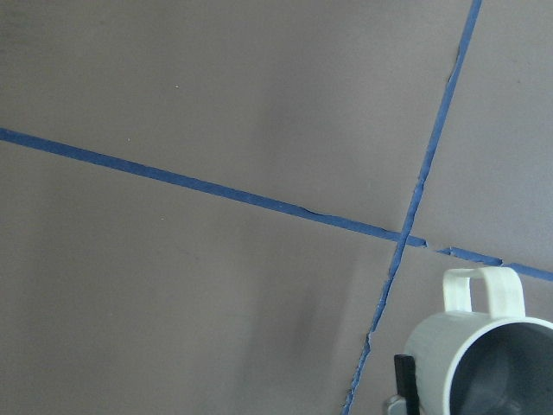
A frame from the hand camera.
How far does the surface at (344, 341) lie from the point of view of this shot?
[a] 85 centimetres
[b] 21 centimetres
[c] 42 centimetres
[c]
More than 24 centimetres between the camera and the surface at (333, 175)?
[a] Yes
[b] No
[a]
Depth estimate for the surface at (458, 90), please.
[a] 78 centimetres
[b] 21 centimetres
[c] 40 centimetres
[d] 151 centimetres
[c]
What is the depth value of the surface at (27, 396)?
[a] 12 centimetres
[b] 37 centimetres
[c] 63 centimetres
[d] 21 centimetres
[b]
How far off is the surface at (186, 258) from whoever took this picture?
[a] 37 centimetres
[b] 58 centimetres
[a]
Depth to the surface at (374, 41), please.
[a] 81 centimetres
[b] 8 centimetres
[c] 17 centimetres
[d] 38 centimetres
[d]
The surface at (149, 379): more than 80 centimetres from the lens or not?
[a] Yes
[b] No
[b]
